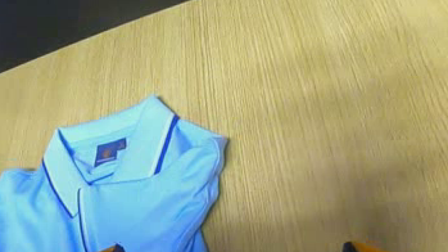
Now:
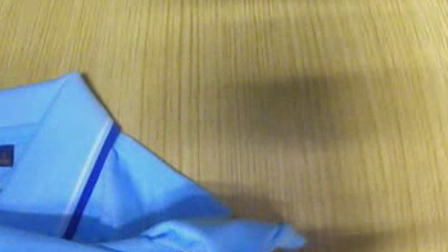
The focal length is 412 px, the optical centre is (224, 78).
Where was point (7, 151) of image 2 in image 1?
[121, 142]
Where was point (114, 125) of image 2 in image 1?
[175, 115]
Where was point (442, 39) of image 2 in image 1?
[342, 40]
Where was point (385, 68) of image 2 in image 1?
[307, 64]
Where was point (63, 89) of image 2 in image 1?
[147, 104]
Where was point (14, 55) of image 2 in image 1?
[114, 99]
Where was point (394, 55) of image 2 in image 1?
[312, 56]
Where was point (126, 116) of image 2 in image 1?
[178, 115]
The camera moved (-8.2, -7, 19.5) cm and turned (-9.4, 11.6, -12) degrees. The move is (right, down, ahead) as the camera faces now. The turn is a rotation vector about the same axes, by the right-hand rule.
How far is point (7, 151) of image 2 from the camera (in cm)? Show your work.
In image 1: (121, 142)
Lens distortion: too large to triangulate
Depth by eye ≈ 21.2 cm
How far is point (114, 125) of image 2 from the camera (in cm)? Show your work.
In image 1: (175, 115)
Lens distortion: too large to triangulate
Depth by eye ≈ 21.4 cm
